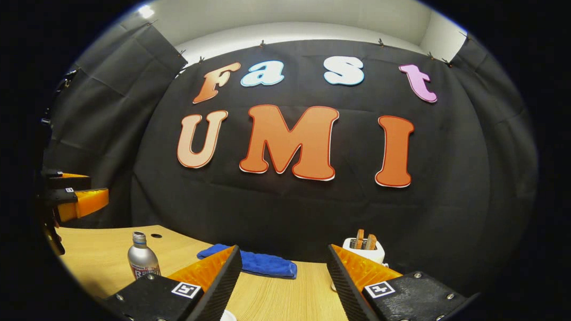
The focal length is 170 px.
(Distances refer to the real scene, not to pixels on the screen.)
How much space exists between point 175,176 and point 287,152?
56.3cm

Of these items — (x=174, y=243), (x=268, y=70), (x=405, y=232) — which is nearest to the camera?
(x=405, y=232)

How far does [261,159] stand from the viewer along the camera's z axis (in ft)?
2.057

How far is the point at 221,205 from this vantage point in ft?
2.046

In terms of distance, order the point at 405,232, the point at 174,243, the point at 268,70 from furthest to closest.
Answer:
the point at 268,70, the point at 174,243, the point at 405,232

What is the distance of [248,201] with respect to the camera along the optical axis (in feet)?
1.996

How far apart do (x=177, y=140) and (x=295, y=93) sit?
64.3 cm

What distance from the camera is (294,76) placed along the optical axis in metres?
0.693

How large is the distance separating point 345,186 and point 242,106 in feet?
1.870

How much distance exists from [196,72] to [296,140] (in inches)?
37.91

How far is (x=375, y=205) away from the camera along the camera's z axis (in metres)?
0.491

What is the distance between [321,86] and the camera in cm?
64.2

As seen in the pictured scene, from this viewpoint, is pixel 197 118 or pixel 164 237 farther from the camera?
pixel 197 118

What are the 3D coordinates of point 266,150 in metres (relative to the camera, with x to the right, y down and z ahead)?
(-0.072, -0.042, 0.633)

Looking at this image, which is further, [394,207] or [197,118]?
[197,118]

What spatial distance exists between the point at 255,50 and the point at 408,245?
1.328 m

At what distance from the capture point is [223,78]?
2.657 ft

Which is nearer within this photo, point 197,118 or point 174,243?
point 174,243

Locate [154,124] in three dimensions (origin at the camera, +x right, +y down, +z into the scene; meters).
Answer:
(-0.855, -0.295, 0.848)

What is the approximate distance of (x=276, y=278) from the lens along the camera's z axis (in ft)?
1.357

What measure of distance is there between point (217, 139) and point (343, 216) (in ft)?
2.009

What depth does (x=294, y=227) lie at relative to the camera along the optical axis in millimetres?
561

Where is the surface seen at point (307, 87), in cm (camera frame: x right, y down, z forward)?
(9.1, -35.2, 65.9)
